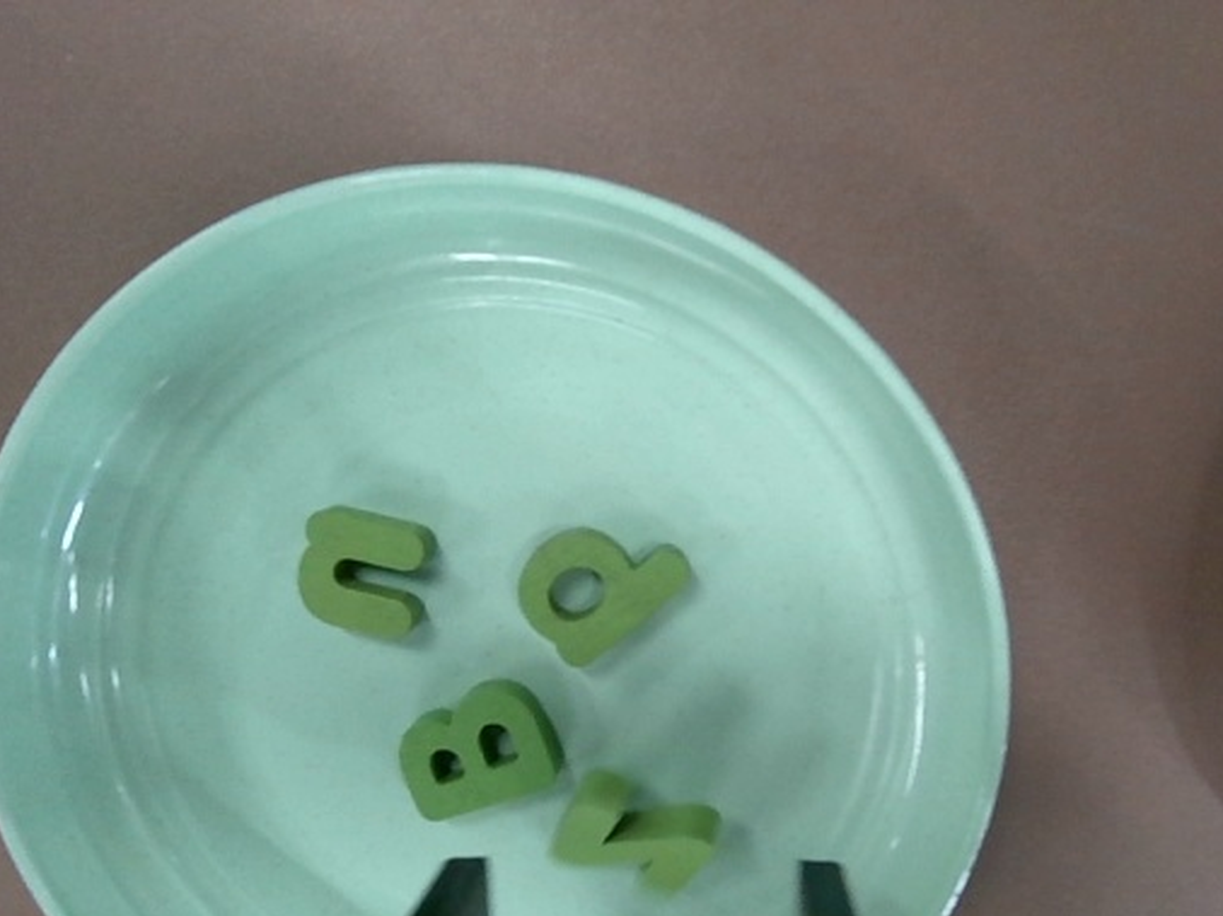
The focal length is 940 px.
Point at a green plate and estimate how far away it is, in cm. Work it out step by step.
Location: (184, 291)
Edge pixels: (23, 411), (963, 889)
Apparent size = √((963 − 23)² + (889 − 411)²) = 1055 px
True size ≈ 19.4 cm
Depth = focal length × true size ÷ apparent size = 940 × 19.4 ÷ 1055 = 17.3 cm
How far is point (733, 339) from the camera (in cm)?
17.9
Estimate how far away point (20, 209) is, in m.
0.182
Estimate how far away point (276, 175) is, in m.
0.181
